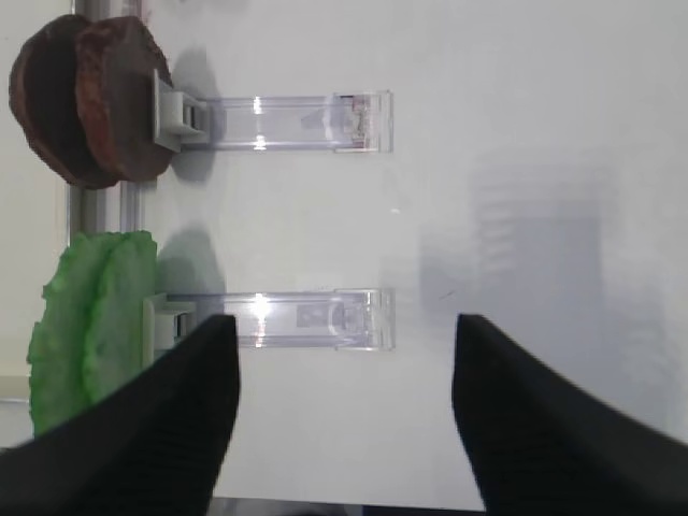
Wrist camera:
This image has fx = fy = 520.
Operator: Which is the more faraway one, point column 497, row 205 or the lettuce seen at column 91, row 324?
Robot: point column 497, row 205
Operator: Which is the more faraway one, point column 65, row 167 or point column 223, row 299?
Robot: point column 223, row 299
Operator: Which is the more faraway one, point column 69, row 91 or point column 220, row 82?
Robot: point column 220, row 82
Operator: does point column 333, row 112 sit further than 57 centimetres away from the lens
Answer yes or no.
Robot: no
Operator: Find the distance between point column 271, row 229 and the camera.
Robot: around 34.0 centimetres
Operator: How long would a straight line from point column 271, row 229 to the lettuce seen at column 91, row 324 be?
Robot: around 12.7 centimetres
